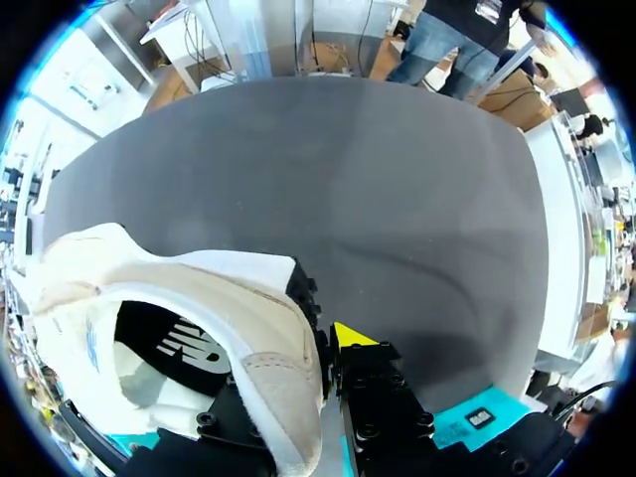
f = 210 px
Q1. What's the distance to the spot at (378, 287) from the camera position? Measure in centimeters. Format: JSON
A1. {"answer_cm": 26.9}

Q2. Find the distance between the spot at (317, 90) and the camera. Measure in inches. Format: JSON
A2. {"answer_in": 11.2}

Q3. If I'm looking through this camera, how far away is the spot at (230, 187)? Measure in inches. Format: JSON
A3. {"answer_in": 10.6}

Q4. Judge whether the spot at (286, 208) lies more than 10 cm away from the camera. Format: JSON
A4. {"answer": true}

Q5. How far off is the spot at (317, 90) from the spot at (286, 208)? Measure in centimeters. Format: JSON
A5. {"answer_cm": 21.2}

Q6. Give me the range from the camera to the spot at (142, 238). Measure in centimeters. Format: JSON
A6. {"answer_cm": 25.9}

